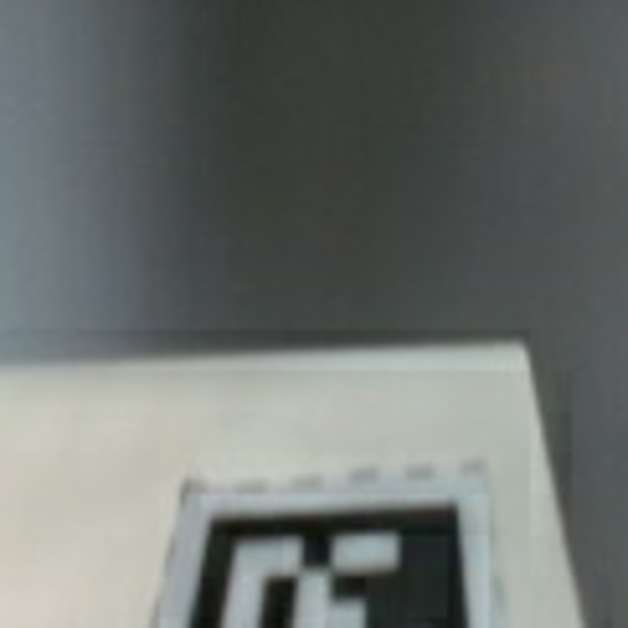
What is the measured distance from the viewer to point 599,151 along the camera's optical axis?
143mm

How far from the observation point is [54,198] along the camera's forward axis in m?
0.152

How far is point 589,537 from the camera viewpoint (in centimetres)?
16.1

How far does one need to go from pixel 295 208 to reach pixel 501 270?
1.54 inches

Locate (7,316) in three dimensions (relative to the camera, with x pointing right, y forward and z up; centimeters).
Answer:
(-5.6, 15.8, 0.0)

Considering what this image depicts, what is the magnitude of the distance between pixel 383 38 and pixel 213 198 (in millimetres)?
35

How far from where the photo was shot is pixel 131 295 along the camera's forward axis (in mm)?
156

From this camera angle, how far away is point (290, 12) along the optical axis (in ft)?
0.468

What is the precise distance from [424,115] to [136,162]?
5.2 cm

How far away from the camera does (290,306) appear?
0.155 meters

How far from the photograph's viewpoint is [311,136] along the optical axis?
14.8cm

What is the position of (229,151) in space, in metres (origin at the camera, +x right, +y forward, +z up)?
(-0.015, 0.149, 0.016)

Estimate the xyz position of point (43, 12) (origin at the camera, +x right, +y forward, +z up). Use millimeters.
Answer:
(-45, 145, 29)

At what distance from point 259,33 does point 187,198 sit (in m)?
0.022

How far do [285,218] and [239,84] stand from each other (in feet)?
0.052

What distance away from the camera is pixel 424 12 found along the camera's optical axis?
0.141 meters

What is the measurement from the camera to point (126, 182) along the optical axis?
0.151 m

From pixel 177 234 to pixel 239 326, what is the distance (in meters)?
0.015
